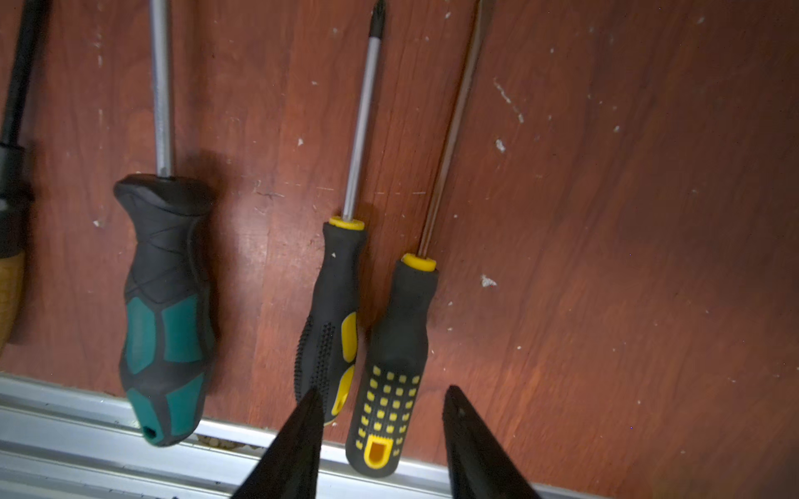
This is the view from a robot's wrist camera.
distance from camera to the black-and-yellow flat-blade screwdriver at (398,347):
0.113 meters.
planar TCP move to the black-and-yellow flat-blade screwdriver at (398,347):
Right: 0.003 meters; up: 0.003 meters.
